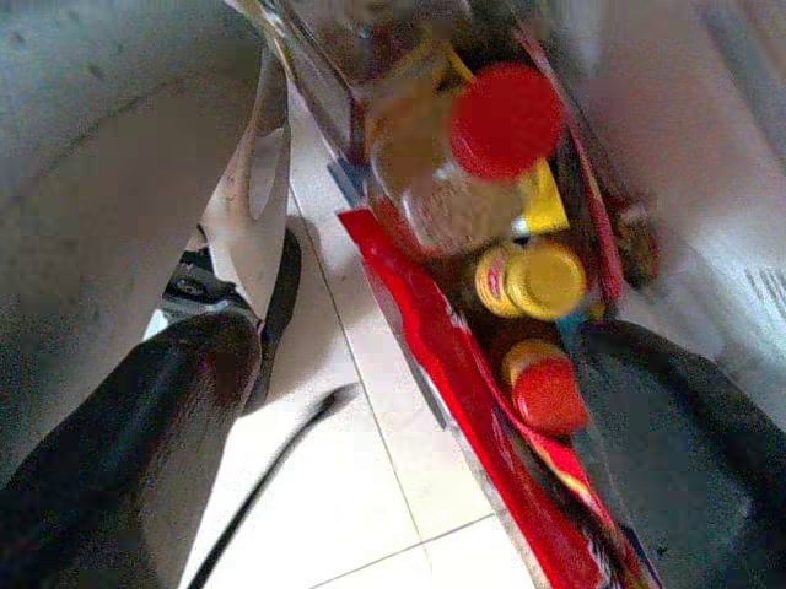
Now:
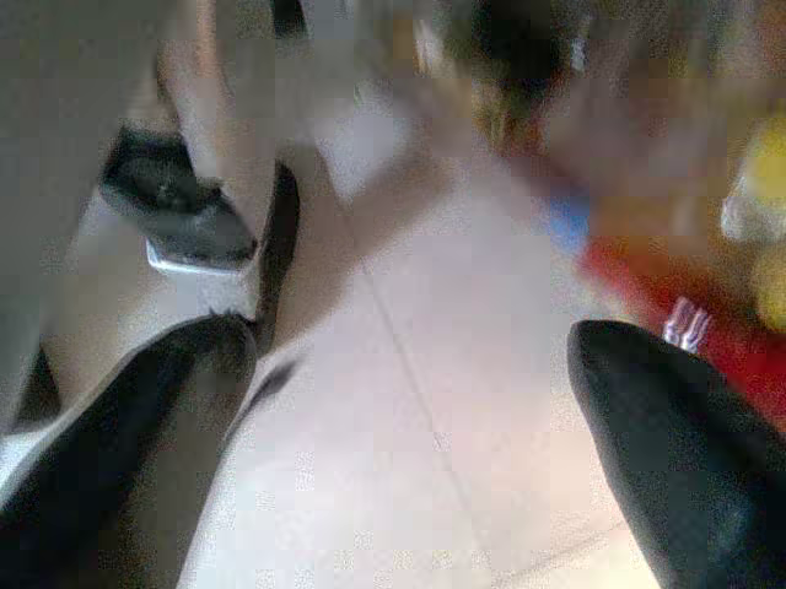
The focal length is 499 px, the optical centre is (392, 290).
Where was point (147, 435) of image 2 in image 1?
on the gripper
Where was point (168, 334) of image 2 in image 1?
on the gripper
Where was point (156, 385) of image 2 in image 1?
on the gripper
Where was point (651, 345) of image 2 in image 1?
on the gripper
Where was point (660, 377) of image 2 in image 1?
on the gripper
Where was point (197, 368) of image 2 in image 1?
on the gripper
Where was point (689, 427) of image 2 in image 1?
on the gripper
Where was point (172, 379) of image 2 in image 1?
on the gripper
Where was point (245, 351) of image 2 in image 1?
on the gripper
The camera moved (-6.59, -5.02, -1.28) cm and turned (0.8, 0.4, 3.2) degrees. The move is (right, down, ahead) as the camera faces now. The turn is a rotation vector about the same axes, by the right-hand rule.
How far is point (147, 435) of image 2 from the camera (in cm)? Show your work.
Same point in image 1: it moves with the camera, so can't triangulate
Estimated depth ≈ 6.3 cm
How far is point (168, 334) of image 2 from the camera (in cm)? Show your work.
Same point in image 1: it moves with the camera, so can't triangulate
Estimated depth ≈ 8.2 cm
